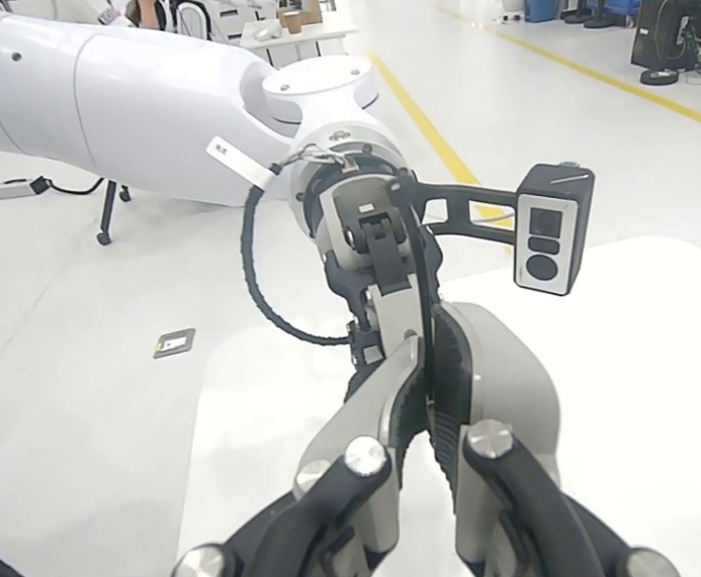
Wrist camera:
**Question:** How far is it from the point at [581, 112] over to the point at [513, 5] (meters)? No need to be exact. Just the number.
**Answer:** 2.7

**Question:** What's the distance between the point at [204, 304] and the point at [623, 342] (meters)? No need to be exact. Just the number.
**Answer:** 1.7

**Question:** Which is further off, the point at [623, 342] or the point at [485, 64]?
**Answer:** point at [485, 64]

